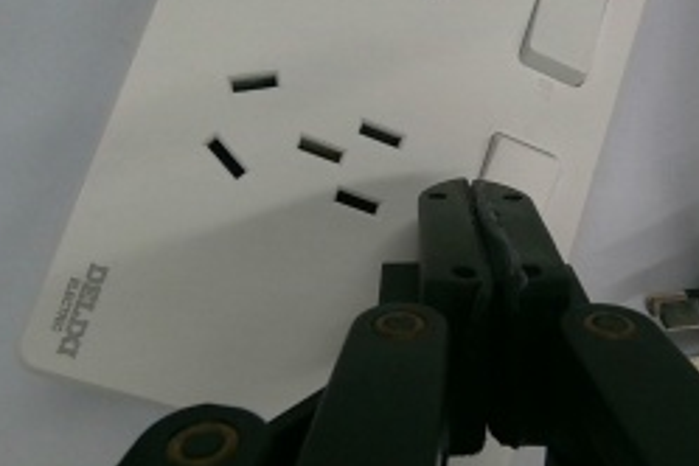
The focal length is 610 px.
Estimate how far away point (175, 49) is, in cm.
10.0
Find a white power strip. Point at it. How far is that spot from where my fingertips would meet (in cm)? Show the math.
Where the fingertips would meet: pixel (478, 268), depth ≈ 11.4 cm
White power strip: pixel (383, 51), depth ≈ 10.9 cm
Forward = object depth − fingertip depth = 10.9 − 11.4 = -0.5 cm
Right of the fingertips ≈ -1.7 cm
Down from the fingertips ≈ -3.9 cm
Total distance = √(forward² + right² + down²) = √((-0.5)² + (-1.7)² + (-3.9)²) = 4.3 cm
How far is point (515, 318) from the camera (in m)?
0.07
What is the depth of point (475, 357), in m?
0.08
